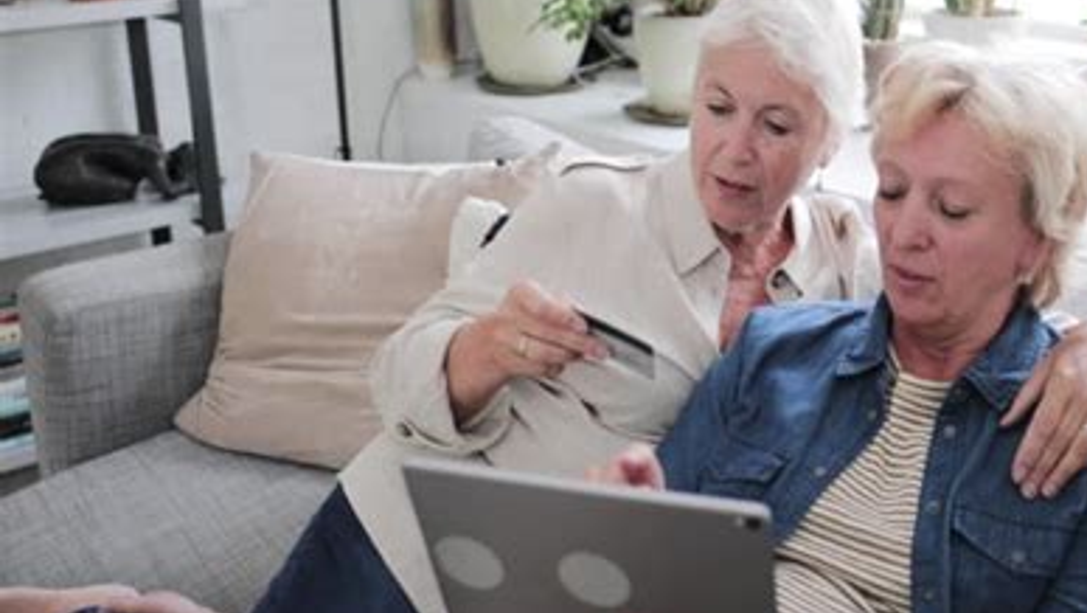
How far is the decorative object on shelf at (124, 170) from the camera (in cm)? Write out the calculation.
Edge pixels: (33, 174), (194, 160)
Real size ≈ 30.7 cm
Apparent size = √((194 − 33)² + (174 − 160)²) = 162 px
Focal length ≈ 1300 px
Distance from the camera = focal length × real size / apparent size = 1300 × 30.7 / 162 = 246.4 cm
